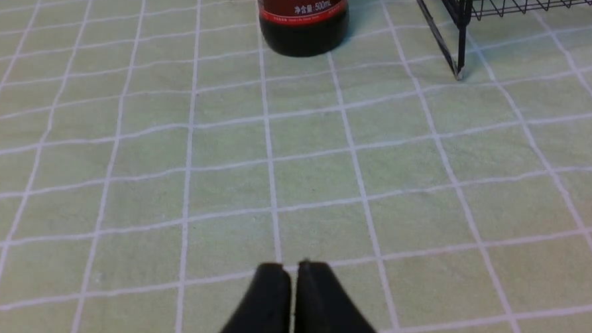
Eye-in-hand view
**So how far away from us is the spot at pixel (x=13, y=59) in this picture, in cm? Just the number.**
45

**Quick one: depth of the spot at pixel (x=47, y=95), in cm? Just the number.**
41

**dist the spot at pixel (x=410, y=95) to the spot at pixel (x=208, y=97), in cm? Just the number.**
13

**If you measured straight from the spot at pixel (x=89, y=243) to the spot at pixel (x=47, y=95) with a ruler, what would you get, in cm? Just the number.**
15

